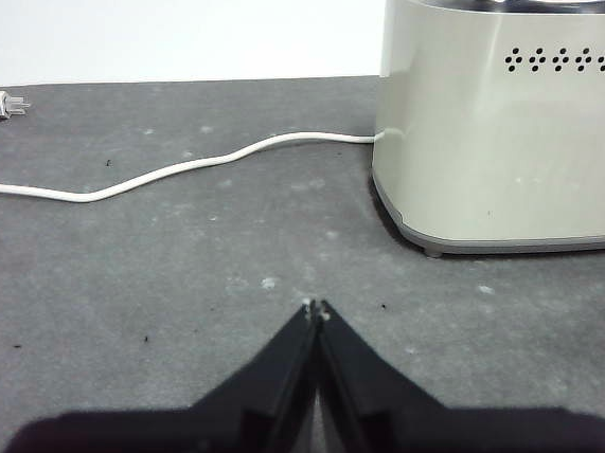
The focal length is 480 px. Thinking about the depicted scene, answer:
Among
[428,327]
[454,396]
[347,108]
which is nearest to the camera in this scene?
[454,396]

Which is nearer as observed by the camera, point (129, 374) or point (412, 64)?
point (129, 374)

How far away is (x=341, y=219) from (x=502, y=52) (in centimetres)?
18.2

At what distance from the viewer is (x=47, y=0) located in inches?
25.72

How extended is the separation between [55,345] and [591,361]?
30.8 cm

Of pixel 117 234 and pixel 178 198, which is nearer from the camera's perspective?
pixel 117 234

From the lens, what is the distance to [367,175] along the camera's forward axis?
466 mm

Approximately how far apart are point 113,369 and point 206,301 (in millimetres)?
68

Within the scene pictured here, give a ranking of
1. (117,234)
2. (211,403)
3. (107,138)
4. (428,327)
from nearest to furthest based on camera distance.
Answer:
1. (211,403)
2. (428,327)
3. (117,234)
4. (107,138)

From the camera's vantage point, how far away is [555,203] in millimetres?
316

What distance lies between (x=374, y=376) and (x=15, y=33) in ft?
2.52

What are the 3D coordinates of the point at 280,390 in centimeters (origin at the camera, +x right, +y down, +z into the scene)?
(-0.4, 2.9, 8.5)

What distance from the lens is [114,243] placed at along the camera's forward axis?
372 mm

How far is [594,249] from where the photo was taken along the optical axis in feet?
1.14

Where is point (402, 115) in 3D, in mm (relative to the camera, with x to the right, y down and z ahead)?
(67, -75, 322)

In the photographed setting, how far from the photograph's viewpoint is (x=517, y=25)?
0.25 m

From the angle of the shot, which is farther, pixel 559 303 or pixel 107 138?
pixel 107 138

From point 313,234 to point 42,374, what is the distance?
20.0 cm

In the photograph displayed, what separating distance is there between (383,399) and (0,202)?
0.44 meters

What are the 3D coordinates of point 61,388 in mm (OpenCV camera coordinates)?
(-127, 86, 261)

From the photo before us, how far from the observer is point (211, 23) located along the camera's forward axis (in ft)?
2.28

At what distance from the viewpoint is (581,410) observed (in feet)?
0.80

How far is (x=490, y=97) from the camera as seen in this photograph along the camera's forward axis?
275 mm
